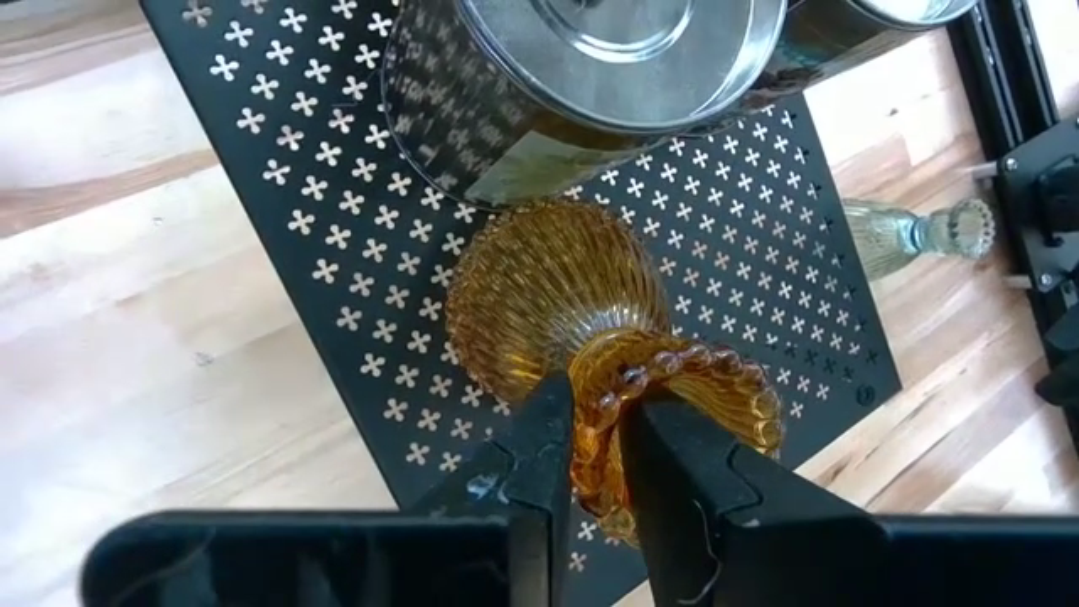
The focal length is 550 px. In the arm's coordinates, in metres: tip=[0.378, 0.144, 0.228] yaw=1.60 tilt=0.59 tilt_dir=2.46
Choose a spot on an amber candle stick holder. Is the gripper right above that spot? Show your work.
Amber candle stick holder: pixel (557, 306)
Where the gripper would land: (479, 387)
Error right in the picture ~ -0.001 m
Error up in the picture ~ 0.021 m
Picture right, in the arm's axes = (cos(yaw), sin(yaw)) = (cos(1.60), sin(1.60)) = (-0.029, 1.000)
Picture up, in the arm's axes = (-sin(yaw), cos(yaw)) = (-1.000, -0.029)
Move = error right * picture right + error up * picture up = -0.001 * (-0.029, 1.000) + 0.021 * (-1.000, -0.029) = (-0.021, -0.002) m
Target = tip + move = (0.378, 0.144) + (-0.021, -0.002) = (0.357, 0.142) m
Length of the move = sqrt((-0.021)**2 + (-0.002)**2) = 0.021 m
Lined up (within 0.02 m)? 0.021 >= 0.02, so no
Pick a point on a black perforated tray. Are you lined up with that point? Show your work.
Black perforated tray: pixel (725, 196)
Where the gripper would land: (479, 387)
Error right in the picture ~ 0.092 m
Error up in the picture ~ 0.071 m
Picture right, in the arm's axes = (cos(yaw), sin(yaw)) = (cos(1.60), sin(1.60)) = (-0.029, 1.000)
Picture up, in the arm's axes = (-sin(yaw), cos(yaw)) = (-1.000, -0.029)
Move = error right * picture right + error up * picture up = 0.092 * (-0.029, 1.000) + 0.071 * (-1.000, -0.029) = (-0.074, 0.090) m
Target = tip + move = (0.378, 0.144) + (-0.074, 0.090) = (0.304, 0.234) m
Length of the move = sqrt((-0.074)**2 + 0.090**2) = 0.117 m
Lined up (within 0.02 m)? 0.117 >= 0.02, so no
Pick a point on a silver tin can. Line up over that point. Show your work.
Silver tin can: pixel (536, 86)
Where the gripper would land: (479, 387)
Error right in the picture ~ -0.018 m (as if seen from straight overhead; perspective puts the point's pixel right of the landing spot)
Error up in the picture ~ 0.056 m
Picture right, in the arm's axes = (cos(yaw), sin(yaw)) = (cos(1.60), sin(1.60)) = (-0.029, 1.000)
Picture up, in the arm's axes = (-sin(yaw), cos(yaw)) = (-1.000, -0.029)
Move = error right * picture right + error up * picture up = -0.018 * (-0.029, 1.000) + 0.056 * (-1.000, -0.029) = (-0.055, -0.020) m
Target = tip + move = (0.378, 0.144) + (-0.055, -0.020) = (0.323, 0.124) m
Length of the move = sqrt((-0.055)**2 + (-0.020)**2) = 0.059 m
Lined up before moving (within 0.02 m)? 0.059 >= 0.02, so no
